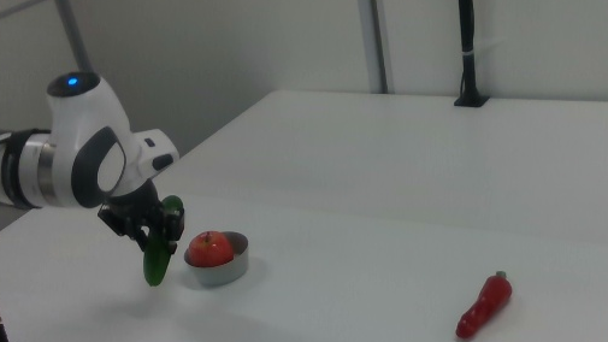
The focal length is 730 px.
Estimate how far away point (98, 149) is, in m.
0.946
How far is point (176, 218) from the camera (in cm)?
115.1
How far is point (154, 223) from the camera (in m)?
1.169
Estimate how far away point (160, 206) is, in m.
1.156
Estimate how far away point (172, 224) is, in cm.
116.2
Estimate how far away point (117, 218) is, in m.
1.194
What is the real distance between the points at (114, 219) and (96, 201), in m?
0.231
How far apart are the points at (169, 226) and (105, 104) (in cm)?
28.0
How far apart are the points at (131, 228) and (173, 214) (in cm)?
8.2
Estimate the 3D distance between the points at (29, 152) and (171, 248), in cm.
33.3
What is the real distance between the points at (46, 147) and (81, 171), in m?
0.057
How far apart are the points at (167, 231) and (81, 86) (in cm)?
31.1
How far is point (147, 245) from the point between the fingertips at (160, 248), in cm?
2.3
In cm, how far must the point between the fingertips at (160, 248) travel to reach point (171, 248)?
3.1
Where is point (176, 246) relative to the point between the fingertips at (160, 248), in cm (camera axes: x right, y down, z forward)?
3.0, -0.4, -1.4
